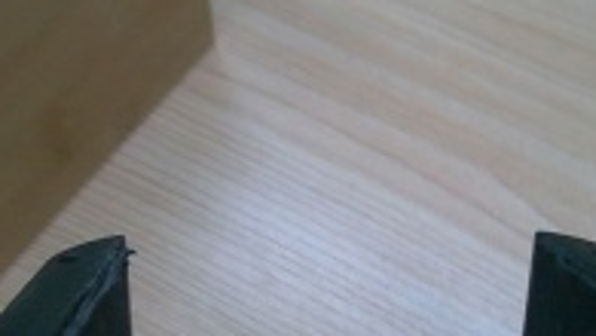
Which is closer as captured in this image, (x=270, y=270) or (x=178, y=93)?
(x=270, y=270)

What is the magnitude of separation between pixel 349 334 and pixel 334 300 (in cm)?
1.0

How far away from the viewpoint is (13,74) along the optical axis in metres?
0.15

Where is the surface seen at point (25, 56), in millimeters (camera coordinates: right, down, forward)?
(-64, -26, 156)

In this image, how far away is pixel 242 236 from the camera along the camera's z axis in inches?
7.37

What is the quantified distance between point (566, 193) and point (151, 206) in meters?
0.12

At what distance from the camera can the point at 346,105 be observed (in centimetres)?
21.6

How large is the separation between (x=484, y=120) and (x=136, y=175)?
109mm

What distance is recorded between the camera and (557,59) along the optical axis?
0.750 ft

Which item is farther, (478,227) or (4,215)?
(478,227)

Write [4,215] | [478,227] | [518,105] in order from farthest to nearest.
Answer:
[518,105] > [478,227] > [4,215]

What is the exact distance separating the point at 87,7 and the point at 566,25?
0.16m

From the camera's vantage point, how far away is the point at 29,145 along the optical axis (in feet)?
0.55

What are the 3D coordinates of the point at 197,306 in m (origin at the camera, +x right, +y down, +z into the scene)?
(-0.027, 0.037, 0.175)

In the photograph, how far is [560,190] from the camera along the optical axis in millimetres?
198

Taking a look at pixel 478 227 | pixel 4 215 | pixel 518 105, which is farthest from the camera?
pixel 518 105

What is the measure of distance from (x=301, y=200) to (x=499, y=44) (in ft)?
0.30

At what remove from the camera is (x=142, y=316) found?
0.17m

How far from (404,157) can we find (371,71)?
0.04m

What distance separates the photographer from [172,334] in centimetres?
17.0

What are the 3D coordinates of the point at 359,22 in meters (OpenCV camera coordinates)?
(0.021, -0.050, 0.237)

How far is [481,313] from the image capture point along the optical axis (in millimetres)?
175
